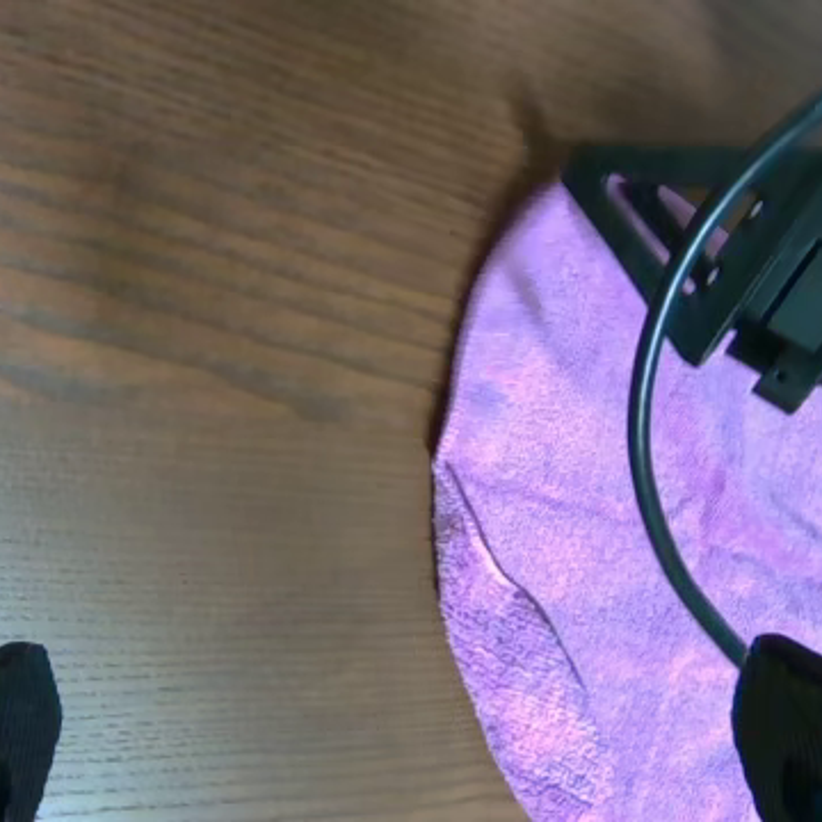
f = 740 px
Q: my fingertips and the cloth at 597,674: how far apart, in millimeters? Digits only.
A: 277
